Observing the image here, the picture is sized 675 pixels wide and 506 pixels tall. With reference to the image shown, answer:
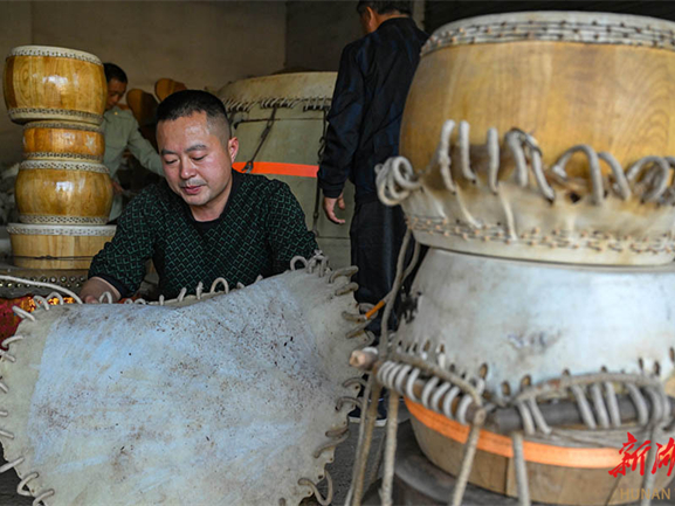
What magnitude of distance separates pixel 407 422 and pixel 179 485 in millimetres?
452

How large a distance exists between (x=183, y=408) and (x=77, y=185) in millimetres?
1348

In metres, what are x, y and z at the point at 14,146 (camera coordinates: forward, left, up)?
(7.15, 3.73, 1.23)

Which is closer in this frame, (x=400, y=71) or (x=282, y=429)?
(x=282, y=429)

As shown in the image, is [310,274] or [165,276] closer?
[310,274]

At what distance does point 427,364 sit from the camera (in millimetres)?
833

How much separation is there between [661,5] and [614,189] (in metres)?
4.61

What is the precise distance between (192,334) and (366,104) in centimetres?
154

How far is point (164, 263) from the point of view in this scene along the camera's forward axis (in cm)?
195

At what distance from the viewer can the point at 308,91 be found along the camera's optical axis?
3408 mm

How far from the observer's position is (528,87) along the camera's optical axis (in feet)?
2.52

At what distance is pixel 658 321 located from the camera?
79 centimetres

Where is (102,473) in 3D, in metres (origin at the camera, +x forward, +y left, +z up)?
(1.19, 0.45, -0.43)

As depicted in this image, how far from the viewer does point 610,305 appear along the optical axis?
0.78 m

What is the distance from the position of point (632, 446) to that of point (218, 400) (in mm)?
781

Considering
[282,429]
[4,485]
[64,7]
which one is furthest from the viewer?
[64,7]

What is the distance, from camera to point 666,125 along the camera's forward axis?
2.53 ft

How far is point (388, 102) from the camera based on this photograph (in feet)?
8.27

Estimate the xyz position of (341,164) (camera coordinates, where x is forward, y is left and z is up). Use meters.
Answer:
(2.60, -0.02, 0.38)

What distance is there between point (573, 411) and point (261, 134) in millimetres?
3023

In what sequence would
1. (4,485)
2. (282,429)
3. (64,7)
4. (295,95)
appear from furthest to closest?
(64,7) > (295,95) > (4,485) > (282,429)

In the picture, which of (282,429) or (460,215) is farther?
(282,429)

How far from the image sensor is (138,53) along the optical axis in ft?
26.5
